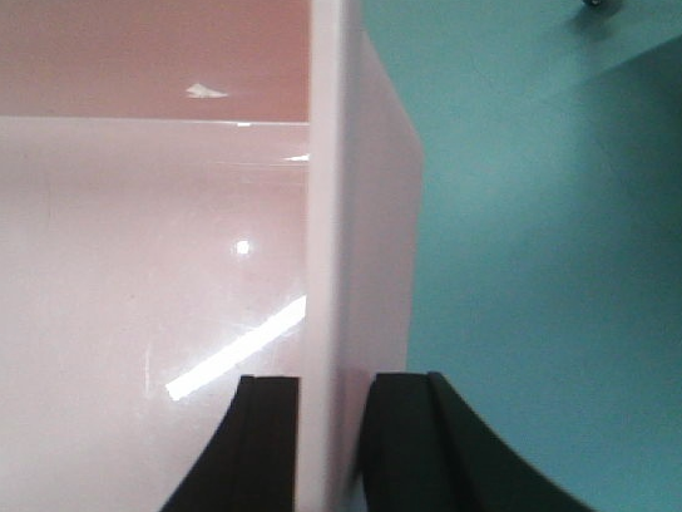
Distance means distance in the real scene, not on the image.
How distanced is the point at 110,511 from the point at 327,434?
133mm

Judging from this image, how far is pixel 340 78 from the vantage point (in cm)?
9.7

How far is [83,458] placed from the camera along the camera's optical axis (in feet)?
0.63

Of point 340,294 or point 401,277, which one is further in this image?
point 401,277

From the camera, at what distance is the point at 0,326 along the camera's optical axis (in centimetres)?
20.2

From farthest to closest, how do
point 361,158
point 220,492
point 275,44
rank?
1. point 275,44
2. point 361,158
3. point 220,492

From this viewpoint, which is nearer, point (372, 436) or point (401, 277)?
point (372, 436)

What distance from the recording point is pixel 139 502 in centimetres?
18.8

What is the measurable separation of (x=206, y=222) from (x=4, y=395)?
86 mm

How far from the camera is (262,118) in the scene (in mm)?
196

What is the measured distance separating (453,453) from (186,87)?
5.51 inches

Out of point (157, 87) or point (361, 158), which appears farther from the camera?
point (157, 87)

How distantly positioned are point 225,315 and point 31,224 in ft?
0.23

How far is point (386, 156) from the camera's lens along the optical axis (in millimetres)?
140

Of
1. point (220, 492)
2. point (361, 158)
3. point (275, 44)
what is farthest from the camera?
point (275, 44)

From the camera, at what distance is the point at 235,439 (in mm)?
89

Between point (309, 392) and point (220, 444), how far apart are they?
14 millimetres

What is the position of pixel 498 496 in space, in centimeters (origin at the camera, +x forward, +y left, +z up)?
(7.9, -2.0, -3.0)

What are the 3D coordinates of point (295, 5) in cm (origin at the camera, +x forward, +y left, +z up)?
(15.0, 1.1, 6.1)

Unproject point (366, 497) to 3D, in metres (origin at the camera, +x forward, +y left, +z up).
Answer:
(0.077, -0.003, -0.030)

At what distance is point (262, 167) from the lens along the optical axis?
0.19 meters

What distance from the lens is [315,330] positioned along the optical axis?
0.304 feet

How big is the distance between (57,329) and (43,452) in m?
0.04
